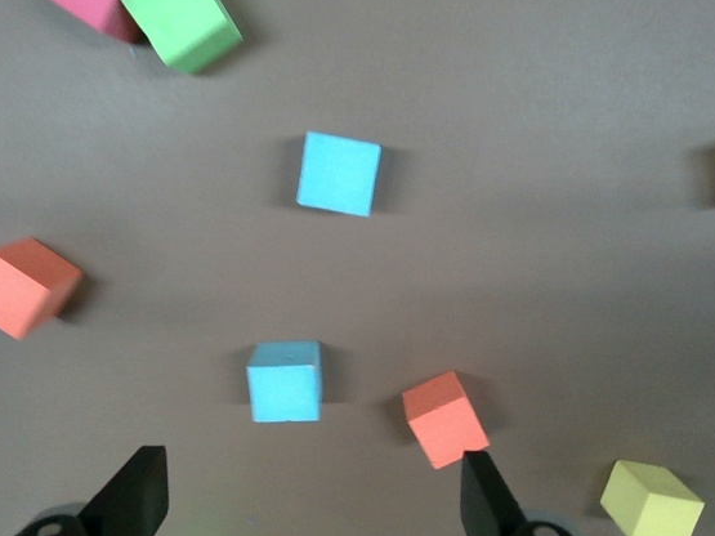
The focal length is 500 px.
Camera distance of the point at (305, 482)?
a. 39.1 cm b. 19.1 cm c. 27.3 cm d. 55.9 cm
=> d
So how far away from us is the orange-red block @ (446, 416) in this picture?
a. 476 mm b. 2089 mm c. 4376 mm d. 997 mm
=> a
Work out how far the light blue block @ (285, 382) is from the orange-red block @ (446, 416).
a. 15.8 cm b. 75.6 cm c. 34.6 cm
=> a
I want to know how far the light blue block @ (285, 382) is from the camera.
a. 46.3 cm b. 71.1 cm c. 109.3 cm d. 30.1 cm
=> a
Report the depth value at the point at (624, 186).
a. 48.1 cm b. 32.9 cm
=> a
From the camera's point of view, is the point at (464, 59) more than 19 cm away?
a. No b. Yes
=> b
